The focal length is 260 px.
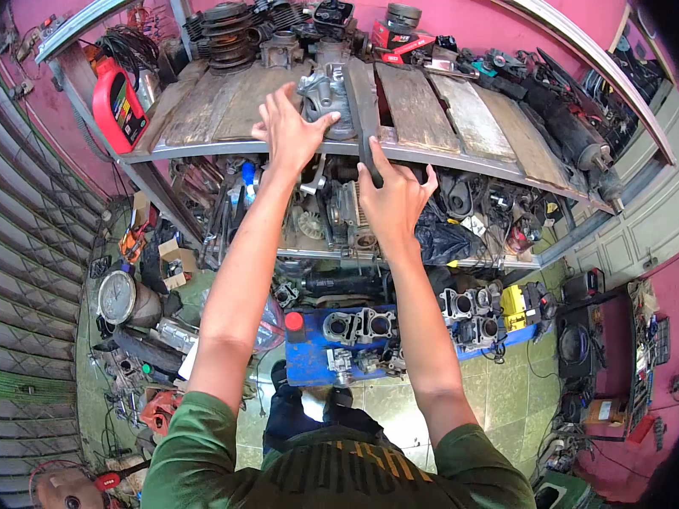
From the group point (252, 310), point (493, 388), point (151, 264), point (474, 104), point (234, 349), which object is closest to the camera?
point (234, 349)

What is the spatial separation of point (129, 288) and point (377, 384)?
1.415 m

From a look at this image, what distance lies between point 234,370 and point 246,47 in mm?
780

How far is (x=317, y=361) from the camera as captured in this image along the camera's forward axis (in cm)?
84.9

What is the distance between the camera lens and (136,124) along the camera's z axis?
0.404 meters

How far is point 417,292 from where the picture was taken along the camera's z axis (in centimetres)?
34.6

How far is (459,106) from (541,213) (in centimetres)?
162.8

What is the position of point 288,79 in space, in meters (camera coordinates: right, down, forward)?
(-0.124, -0.454, 0.559)

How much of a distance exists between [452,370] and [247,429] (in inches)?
49.63

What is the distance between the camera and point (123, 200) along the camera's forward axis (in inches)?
56.90

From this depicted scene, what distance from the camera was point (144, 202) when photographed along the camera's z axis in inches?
53.42

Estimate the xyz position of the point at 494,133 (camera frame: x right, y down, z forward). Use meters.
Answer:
(0.402, -0.307, 0.532)

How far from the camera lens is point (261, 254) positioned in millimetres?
332

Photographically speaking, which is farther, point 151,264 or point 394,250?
point 151,264

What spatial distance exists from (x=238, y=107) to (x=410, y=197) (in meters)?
0.431

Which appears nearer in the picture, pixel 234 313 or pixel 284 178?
pixel 234 313

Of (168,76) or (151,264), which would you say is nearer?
(168,76)

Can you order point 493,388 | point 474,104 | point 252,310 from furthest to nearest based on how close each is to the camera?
point 493,388
point 474,104
point 252,310

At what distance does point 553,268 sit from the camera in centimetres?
158.0

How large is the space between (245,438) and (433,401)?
1.253 metres

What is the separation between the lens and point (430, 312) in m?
0.343

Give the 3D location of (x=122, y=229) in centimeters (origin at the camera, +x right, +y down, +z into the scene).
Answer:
(-157.8, -18.9, 142.4)

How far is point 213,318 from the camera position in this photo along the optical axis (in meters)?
0.293
